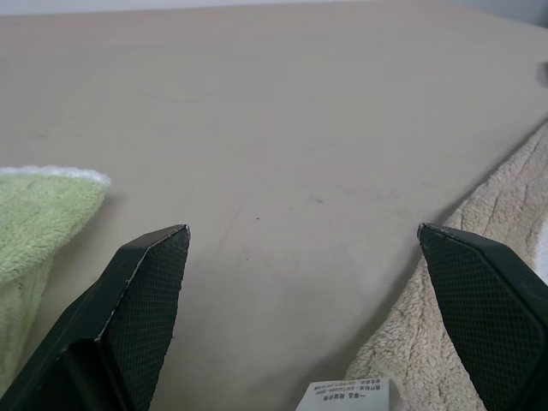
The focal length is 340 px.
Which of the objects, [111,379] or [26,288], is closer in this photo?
[111,379]

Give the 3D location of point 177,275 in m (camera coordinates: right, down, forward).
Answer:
(-0.027, 0.019, 0.095)

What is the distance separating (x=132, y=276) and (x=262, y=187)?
0.153 metres

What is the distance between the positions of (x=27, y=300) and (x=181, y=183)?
0.103 m

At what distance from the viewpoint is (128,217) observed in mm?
189

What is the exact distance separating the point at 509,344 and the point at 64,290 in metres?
0.165

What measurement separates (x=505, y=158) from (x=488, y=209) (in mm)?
76

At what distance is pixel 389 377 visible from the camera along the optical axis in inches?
4.95

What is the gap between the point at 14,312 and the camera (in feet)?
0.432

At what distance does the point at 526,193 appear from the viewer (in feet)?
0.722

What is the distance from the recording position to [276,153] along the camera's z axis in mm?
246

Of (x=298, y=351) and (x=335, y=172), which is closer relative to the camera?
(x=298, y=351)

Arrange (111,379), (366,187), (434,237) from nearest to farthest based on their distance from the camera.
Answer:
(111,379)
(434,237)
(366,187)

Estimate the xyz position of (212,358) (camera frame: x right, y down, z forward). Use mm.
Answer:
(-24, 60, 133)

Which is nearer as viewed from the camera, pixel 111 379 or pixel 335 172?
pixel 111 379

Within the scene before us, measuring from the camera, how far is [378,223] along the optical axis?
0.638 ft

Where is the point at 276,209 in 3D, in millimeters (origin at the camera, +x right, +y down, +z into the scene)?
(1, 1, 201)

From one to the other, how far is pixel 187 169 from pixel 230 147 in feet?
0.130

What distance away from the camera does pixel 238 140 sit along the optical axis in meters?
0.257

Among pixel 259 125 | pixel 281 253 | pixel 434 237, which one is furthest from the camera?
pixel 259 125

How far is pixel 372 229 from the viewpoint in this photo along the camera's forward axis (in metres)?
0.191

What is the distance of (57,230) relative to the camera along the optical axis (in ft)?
0.446

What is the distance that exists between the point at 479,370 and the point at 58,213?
0.513 ft
